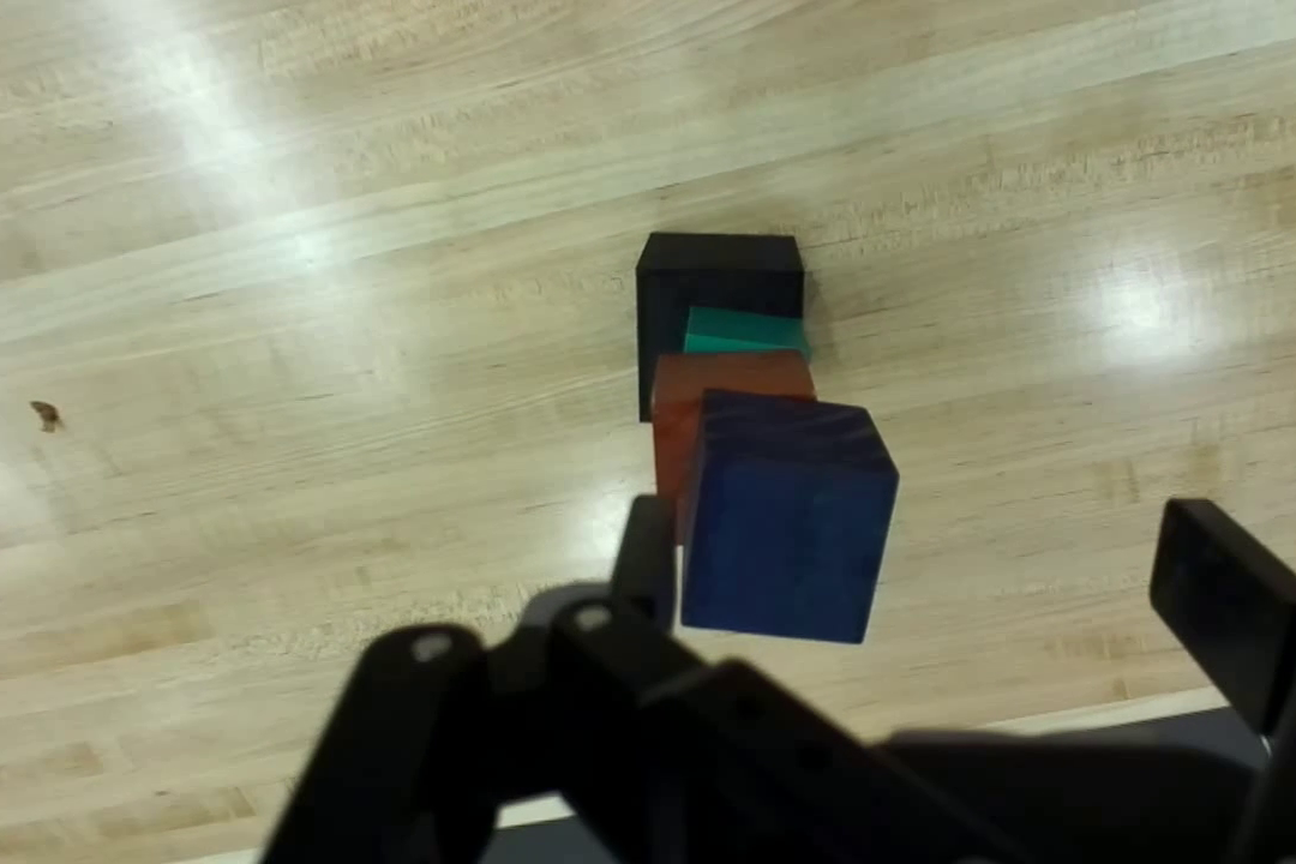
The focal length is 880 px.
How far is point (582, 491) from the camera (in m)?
0.456
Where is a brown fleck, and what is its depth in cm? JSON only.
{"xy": [43, 409], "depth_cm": 43.5}
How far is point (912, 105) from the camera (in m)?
0.379
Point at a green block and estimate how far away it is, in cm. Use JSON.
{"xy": [721, 328], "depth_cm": 32.2}
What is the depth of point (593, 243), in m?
0.403
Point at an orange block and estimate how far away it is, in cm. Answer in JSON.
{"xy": [769, 373], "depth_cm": 28.7}
